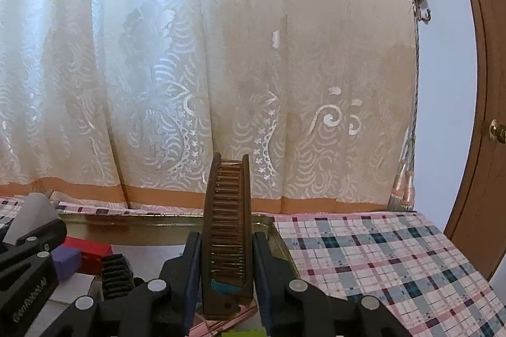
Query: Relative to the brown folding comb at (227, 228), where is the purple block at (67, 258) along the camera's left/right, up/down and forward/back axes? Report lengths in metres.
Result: Left: 0.145 meters / down: 0.050 meters / forward: 0.063 meters.
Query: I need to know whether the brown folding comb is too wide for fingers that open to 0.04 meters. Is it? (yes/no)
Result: No.
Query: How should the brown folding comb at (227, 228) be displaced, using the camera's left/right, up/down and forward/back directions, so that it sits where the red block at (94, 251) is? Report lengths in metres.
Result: Left: 0.133 meters / down: 0.050 meters / forward: 0.096 meters.
